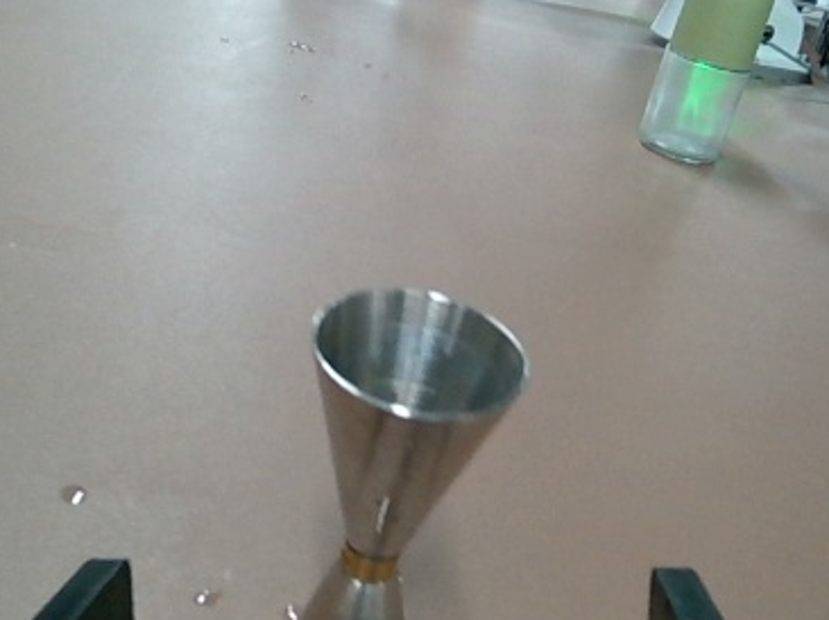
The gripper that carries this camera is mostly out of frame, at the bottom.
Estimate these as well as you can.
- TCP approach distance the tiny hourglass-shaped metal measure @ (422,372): 5 centimetres
